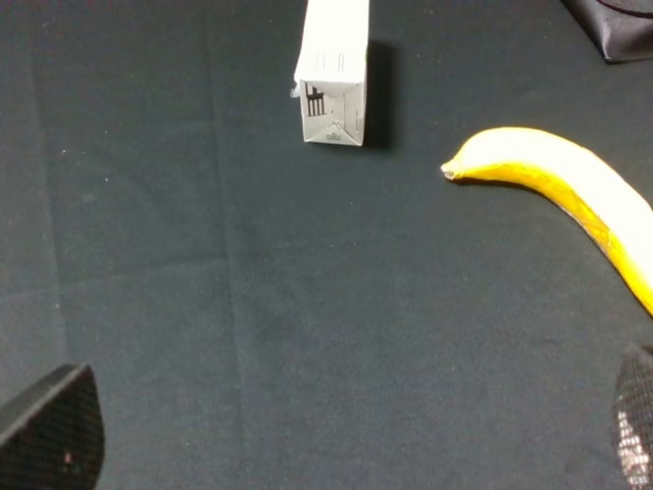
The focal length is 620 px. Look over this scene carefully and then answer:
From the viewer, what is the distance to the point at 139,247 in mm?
399

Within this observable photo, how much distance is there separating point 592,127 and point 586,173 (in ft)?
0.252

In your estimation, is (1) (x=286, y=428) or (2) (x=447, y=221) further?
(2) (x=447, y=221)

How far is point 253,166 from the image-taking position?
432 mm

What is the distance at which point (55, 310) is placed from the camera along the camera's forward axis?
1.237ft

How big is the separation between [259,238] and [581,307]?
0.668ft

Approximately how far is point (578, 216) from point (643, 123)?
0.108m

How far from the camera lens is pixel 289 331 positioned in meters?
0.371

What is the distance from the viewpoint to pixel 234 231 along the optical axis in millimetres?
406

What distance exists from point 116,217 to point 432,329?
216 millimetres

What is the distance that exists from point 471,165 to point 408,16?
6.55 inches

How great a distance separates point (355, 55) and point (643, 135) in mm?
218

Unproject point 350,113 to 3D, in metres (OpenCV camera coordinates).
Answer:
(0.016, -0.085, 0.412)

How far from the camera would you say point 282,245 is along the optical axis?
1.313ft

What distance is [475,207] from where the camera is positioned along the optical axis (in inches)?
16.34

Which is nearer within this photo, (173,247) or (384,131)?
(173,247)

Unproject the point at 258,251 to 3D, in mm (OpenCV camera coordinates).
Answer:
(-43, 6, 398)

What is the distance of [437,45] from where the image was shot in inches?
19.34

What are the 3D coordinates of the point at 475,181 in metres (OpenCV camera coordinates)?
(0.103, -0.042, 0.426)

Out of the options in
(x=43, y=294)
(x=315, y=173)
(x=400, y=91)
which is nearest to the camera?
(x=43, y=294)

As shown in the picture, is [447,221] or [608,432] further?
[447,221]

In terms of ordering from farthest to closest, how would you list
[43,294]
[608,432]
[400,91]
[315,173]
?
[400,91]
[315,173]
[43,294]
[608,432]

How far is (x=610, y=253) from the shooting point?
1.276ft
